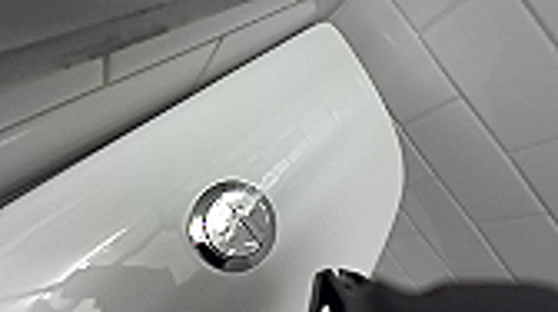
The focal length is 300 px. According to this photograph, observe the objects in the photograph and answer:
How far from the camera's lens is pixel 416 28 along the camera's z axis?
29.5cm

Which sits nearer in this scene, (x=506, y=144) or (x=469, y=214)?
(x=506, y=144)

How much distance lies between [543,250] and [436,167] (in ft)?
0.465

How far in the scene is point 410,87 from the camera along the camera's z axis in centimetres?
32.9

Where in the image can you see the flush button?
(230, 220)

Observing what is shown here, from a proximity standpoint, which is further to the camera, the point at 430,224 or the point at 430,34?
the point at 430,224

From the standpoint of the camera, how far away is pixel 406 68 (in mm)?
321

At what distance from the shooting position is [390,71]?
0.335 metres

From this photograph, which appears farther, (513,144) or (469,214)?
(469,214)

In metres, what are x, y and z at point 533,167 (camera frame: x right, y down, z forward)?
(0.255, 0.004, 0.292)

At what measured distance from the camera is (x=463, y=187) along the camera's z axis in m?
0.350

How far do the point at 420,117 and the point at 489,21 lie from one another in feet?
0.364

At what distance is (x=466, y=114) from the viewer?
30.6cm

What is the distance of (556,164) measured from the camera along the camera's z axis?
0.278 m

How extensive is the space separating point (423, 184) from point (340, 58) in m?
0.194

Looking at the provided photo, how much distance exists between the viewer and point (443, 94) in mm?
310

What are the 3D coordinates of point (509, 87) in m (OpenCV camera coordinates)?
(0.214, -0.069, 0.270)

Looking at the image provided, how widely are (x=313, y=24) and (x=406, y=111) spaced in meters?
0.144
